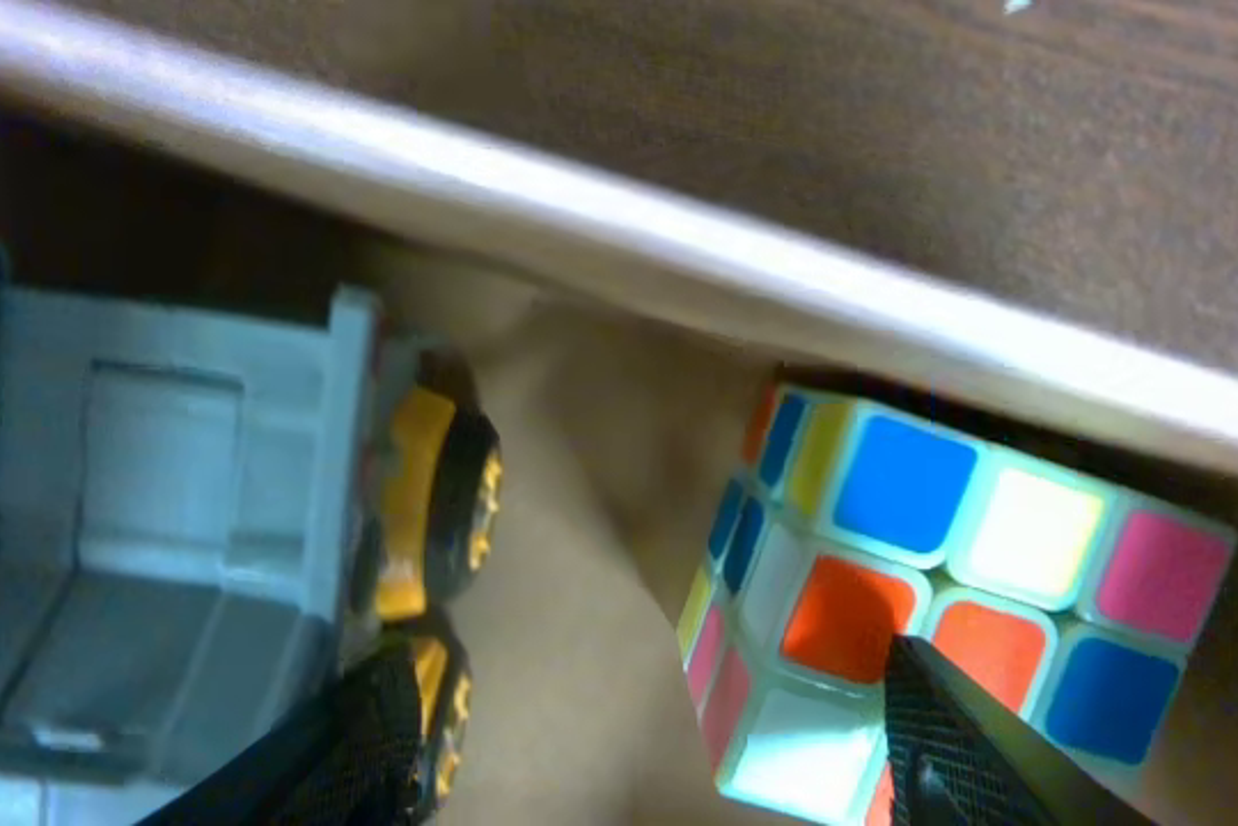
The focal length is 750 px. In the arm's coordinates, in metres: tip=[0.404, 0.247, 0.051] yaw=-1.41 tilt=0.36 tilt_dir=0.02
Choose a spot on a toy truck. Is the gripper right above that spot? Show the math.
Toy truck: pixel (216, 489)
Spot straight below the gripper: (617, 560)
Gap right in the picture ≈ -0.053 m
Gap up in the picture ≈ 0.025 m
Picture right, in the arm's axes = (cos(yaw), sin(yaw)) = (cos(-1.41), sin(-1.41)) = (0.160, -0.987)
Picture up, in the arm's axes = (-sin(yaw), cos(yaw)) = (0.987, 0.160)
Move = gap right · picture right + gap up · picture up = -0.053 · (0.160, -0.987) + 0.025 · (0.987, 0.160) = (0.016, 0.056) m
Goal = tip + move = (0.404, 0.247) + (0.016, 0.056) = (0.420, 0.303) m
Distance to move = √(0.016² + 0.056²) = 0.058 m
Lined up (within 0.02 m)? 0.058 ≥ 0.02, so no
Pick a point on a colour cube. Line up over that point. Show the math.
Colour cube: pixel (899, 528)
Spot straight below the gripper: (617, 560)
Gap right in the picture ≈ 0.038 m
Gap up in the picture ≈ 0.018 m
Picture right, in the arm's axes = (cos(yaw), sin(yaw)) = (cos(-1.41), sin(-1.41)) = (0.160, -0.987)
Picture up, in the arm's axes = (-sin(yaw), cos(yaw)) = (0.987, 0.160)
Move = gap right · picture right + gap up · picture up = 0.038 · (0.160, -0.987) + 0.018 · (0.987, 0.160) = (0.024, -0.035) m
Goal = tip + move = (0.404, 0.247) + (0.024, -0.035) = (0.428, 0.212) m
Distance to move = √(0.024² + (-0.035)²) = 0.042 m
Lined up before the move (within 0.02 m)? 0.042 ≥ 0.02, so no
